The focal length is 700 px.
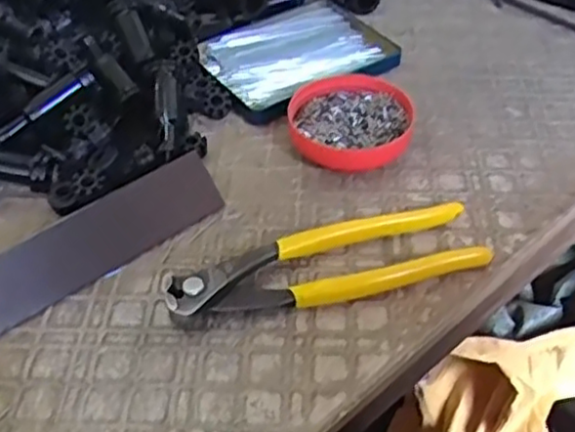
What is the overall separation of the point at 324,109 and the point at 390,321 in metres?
0.171

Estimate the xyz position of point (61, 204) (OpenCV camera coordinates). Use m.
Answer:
(-0.129, -0.006, 0.407)

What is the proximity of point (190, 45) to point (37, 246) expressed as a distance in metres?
0.196

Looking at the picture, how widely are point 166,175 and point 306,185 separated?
8.2cm

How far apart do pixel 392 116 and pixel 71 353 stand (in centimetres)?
23.9

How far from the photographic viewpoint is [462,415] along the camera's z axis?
2.787ft

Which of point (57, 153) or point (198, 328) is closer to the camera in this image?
point (198, 328)

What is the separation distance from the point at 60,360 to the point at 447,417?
25.27 inches

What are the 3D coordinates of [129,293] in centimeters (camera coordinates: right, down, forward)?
(-8.1, 4.0, 36.6)

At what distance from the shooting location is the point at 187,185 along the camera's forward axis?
40.2cm

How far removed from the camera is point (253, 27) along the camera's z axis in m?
0.551

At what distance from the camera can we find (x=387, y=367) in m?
0.328

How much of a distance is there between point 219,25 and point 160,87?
0.437 feet

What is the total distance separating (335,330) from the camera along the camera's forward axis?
344 mm

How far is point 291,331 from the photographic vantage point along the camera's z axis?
0.344 meters

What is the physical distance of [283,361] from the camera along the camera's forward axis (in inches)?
13.09

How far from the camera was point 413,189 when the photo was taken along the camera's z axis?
418mm

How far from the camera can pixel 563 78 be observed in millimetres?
502

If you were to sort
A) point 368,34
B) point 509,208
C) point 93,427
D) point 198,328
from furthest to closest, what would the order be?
point 368,34 → point 509,208 → point 198,328 → point 93,427

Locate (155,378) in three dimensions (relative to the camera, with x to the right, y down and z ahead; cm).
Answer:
(-6.1, 7.5, 32.8)

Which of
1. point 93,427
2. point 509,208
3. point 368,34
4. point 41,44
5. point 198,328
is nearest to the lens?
point 93,427

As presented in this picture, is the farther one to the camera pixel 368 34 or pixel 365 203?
pixel 368 34

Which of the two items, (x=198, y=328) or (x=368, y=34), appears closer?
(x=198, y=328)
